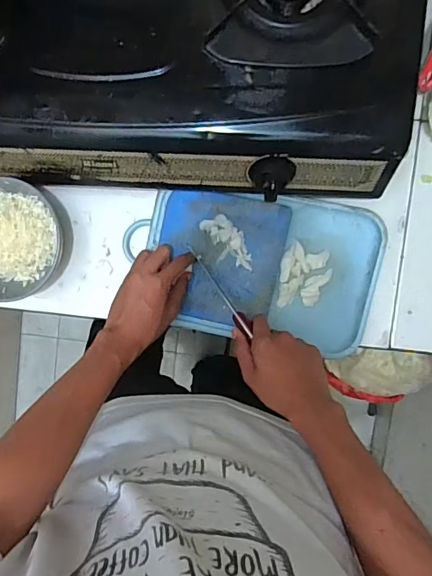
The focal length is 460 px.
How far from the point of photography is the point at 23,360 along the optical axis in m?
1.441

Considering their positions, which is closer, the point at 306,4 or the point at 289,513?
the point at 289,513

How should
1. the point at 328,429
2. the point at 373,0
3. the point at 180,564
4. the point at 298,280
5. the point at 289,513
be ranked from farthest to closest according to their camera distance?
1. the point at 298,280
2. the point at 373,0
3. the point at 328,429
4. the point at 289,513
5. the point at 180,564

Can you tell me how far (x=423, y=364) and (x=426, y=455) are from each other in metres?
0.236

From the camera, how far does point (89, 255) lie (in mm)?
657

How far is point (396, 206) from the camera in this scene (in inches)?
26.25

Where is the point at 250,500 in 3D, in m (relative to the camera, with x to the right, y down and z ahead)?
(0.027, 0.181, 0.390)

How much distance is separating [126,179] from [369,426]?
1189mm

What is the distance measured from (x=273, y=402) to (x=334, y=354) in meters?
0.155

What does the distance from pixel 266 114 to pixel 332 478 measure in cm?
39.4

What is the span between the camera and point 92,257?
65.7 centimetres

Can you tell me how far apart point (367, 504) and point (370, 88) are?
0.428 meters

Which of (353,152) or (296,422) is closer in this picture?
(296,422)

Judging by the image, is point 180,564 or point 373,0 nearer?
point 180,564

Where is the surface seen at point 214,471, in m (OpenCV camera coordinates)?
(-0.003, 0.171, 0.424)

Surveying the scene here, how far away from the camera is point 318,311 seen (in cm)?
65.6

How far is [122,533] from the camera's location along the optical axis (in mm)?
351

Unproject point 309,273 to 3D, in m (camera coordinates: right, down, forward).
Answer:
(0.121, -0.016, 0.650)

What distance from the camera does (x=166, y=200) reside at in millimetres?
641

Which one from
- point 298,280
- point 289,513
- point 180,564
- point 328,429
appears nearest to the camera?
point 180,564

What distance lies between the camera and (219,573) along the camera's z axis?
307 mm

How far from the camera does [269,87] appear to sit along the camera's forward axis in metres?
0.540

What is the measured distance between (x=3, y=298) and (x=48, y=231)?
113 millimetres
